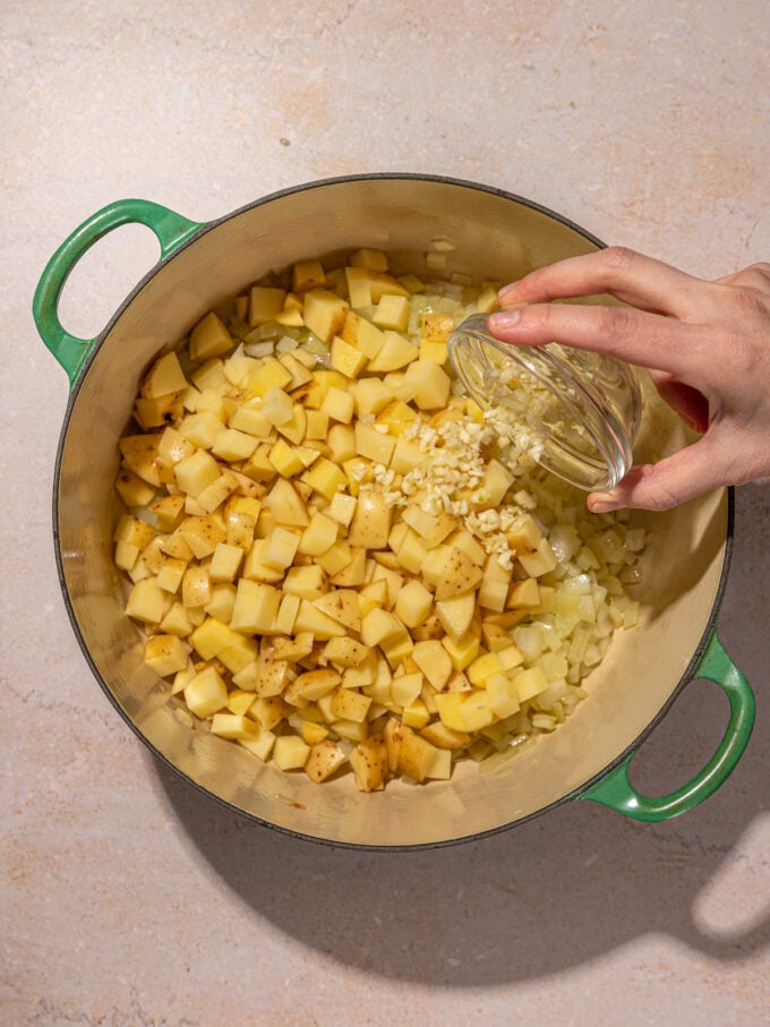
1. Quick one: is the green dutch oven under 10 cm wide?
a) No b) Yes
a
